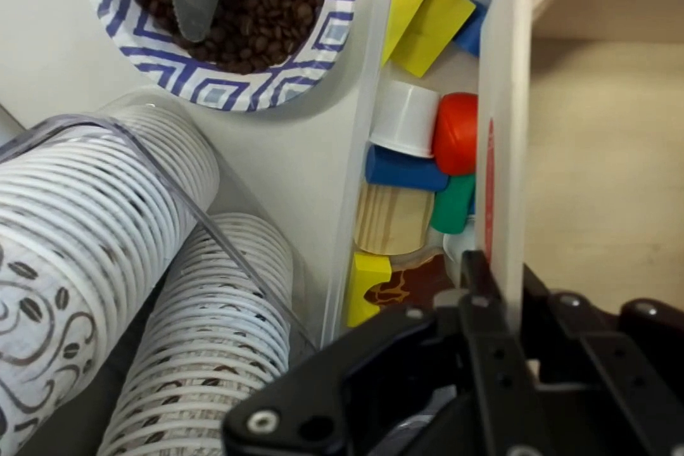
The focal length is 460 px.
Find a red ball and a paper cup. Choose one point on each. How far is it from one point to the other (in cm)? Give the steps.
Red ball: pixel (451, 146), depth ~ 33.1 cm
Paper cup: pixel (406, 105), depth ~ 31.4 cm
Gap across the image ~ 4.1 cm
Depth gap = 33.1 - 31.4 = 1.7 cm
Straight-line distance = sqrt(gap across the image**2 + depth gap**2) = sqrt(4.1**2 + 1.7**2) = 4.4 cm
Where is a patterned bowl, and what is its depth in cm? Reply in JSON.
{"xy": [223, 90], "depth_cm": 30.4}
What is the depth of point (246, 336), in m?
0.269
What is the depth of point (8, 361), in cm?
14.0
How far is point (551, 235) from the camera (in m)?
0.206
